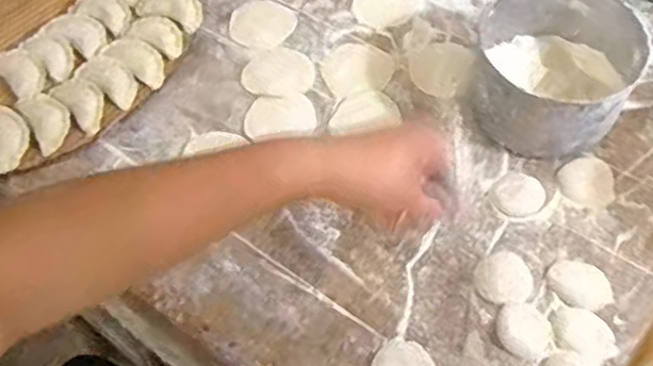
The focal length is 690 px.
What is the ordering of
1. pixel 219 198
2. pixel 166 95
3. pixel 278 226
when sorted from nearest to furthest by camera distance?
pixel 219 198 → pixel 278 226 → pixel 166 95

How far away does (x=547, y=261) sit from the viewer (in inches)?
22.89

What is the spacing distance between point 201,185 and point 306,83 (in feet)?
1.048

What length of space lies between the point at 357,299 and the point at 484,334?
4.11 inches

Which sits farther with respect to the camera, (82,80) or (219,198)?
(82,80)

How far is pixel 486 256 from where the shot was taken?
1.914 feet

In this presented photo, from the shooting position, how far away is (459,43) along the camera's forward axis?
2.349 feet

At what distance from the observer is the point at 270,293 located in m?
0.571

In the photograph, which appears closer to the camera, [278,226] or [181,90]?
[278,226]

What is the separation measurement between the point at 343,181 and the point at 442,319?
0.645 feet

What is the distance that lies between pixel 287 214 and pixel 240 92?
5.86 inches

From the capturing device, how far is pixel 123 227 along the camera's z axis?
375mm

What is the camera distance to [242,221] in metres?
0.407

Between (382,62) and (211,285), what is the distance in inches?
11.26

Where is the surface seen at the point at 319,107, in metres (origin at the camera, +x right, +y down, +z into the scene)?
(-0.007, -0.074, 0.674)

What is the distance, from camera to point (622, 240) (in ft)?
1.939

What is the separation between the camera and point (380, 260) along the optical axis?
58.7 centimetres

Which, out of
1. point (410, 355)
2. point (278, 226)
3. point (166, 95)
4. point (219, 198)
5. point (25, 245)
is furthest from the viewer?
point (166, 95)

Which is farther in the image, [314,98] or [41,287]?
[314,98]

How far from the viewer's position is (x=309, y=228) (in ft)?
1.980

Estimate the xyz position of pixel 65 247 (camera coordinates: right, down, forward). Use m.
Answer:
(-0.139, 0.034, 0.364)

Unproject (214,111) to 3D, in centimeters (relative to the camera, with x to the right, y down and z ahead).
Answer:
(-11.1, -7.1, 67.9)

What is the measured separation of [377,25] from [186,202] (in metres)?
0.409
